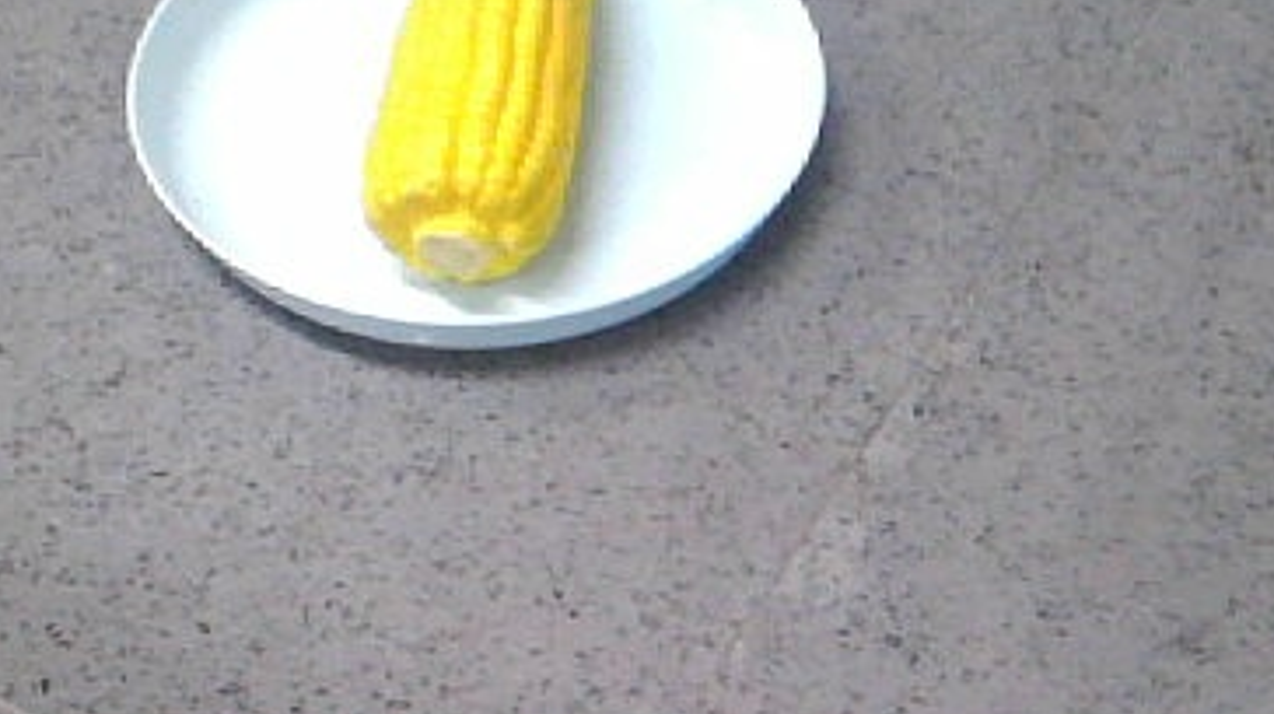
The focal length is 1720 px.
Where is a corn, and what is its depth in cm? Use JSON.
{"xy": [477, 134], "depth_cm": 40.6}
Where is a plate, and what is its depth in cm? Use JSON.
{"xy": [260, 68], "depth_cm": 48.1}
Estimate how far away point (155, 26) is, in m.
0.469
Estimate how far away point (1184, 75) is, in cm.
48.9
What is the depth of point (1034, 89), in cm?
48.4
